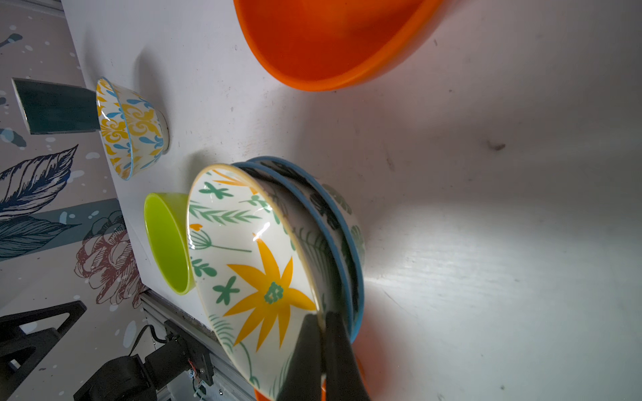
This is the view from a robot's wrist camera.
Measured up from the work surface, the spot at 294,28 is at 3.3 centimeters.
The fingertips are 7.6 centimeters off the work surface.
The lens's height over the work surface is 13.9 centimeters.
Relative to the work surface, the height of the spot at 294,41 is 3.7 centimeters.
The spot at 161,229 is 4.9 centimeters above the work surface.
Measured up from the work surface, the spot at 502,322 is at 0.0 centimeters.
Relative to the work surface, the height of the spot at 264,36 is 5.1 centimeters.
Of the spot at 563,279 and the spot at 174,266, the spot at 174,266 is higher.
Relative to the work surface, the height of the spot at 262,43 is 5.4 centimeters.
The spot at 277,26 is 4.2 centimeters above the work surface.
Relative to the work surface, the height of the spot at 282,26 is 4.0 centimeters.
